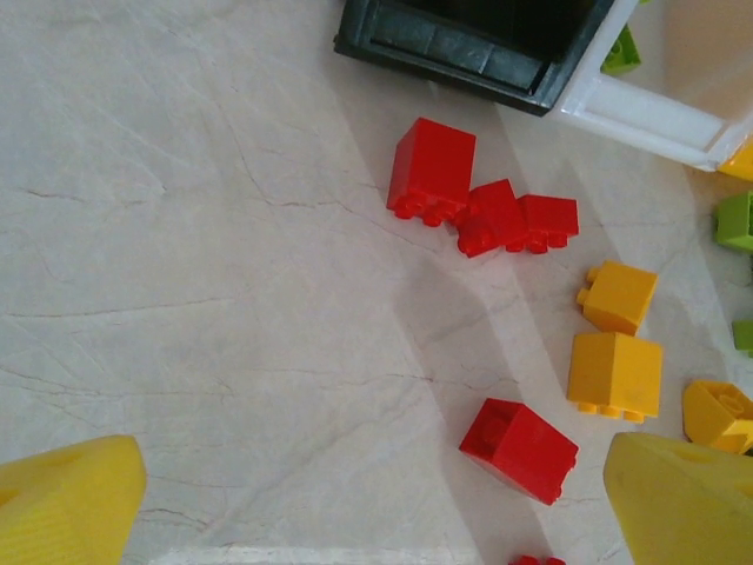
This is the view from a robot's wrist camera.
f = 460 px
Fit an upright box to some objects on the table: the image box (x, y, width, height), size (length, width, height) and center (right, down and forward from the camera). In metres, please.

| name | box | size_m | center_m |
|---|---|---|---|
| red toy block | [460, 398, 118, 107] | [0.043, 0.033, 0.031] | [0.068, 0.082, 0.229] |
| red toy block | [387, 118, 88, 109] | [0.044, 0.034, 0.032] | [0.025, -0.053, 0.237] |
| red toy block | [454, 180, 74, 78] | [0.031, 0.026, 0.032] | [0.054, -0.031, 0.243] |
| yellow toy block | [577, 261, 81, 74] | [0.037, 0.029, 0.030] | [0.132, 0.007, 0.262] |

